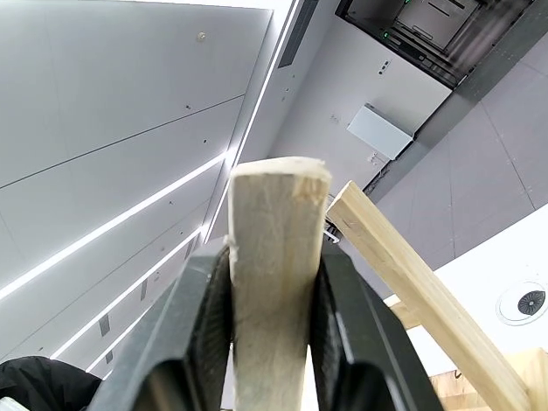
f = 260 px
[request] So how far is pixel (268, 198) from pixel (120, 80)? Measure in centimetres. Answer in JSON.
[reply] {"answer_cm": 258.5}
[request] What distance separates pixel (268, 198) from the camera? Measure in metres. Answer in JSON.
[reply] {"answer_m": 0.065}
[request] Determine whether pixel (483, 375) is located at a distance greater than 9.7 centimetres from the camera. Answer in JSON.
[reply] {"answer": true}
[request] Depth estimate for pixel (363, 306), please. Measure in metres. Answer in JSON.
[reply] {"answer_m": 0.060}
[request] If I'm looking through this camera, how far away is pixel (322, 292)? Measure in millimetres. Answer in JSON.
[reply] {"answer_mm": 68}
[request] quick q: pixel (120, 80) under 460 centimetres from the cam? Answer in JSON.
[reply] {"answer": true}
